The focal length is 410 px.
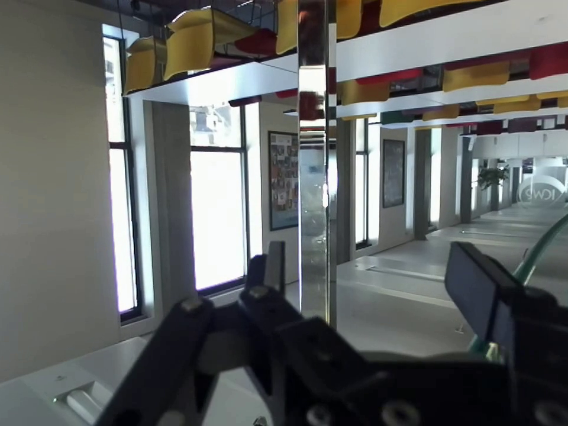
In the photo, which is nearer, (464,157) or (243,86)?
(243,86)

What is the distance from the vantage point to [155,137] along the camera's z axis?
372.4cm

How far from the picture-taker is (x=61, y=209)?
3.239 meters

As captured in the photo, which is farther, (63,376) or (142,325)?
(142,325)

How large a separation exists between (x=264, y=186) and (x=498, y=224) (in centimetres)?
502.1

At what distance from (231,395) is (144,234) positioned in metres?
2.316

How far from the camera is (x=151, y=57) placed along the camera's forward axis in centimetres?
282.9

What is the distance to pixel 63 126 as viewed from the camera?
320.7 cm

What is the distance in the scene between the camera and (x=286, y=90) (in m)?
3.171

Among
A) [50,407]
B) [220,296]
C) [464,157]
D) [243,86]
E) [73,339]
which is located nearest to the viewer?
[50,407]

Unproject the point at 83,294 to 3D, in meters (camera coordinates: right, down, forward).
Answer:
(-1.687, 0.684, 3.418)

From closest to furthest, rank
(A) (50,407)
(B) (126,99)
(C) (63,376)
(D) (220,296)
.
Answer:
(A) (50,407)
(C) (63,376)
(B) (126,99)
(D) (220,296)

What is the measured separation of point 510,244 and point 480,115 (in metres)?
2.546

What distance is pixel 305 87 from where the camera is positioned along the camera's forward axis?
325mm

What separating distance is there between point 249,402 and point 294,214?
3.630 m

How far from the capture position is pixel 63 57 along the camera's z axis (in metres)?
3.160

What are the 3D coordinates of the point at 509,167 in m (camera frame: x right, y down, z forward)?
(4.128, -0.831, 7.396)

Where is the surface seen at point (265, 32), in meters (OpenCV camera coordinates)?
(-0.120, -1.202, 2.700)

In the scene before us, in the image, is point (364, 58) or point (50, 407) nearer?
point (50, 407)

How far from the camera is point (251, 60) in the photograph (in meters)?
2.334

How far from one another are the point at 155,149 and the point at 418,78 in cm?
246.7

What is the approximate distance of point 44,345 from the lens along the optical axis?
128.10 inches

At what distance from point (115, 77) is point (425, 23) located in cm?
295.5
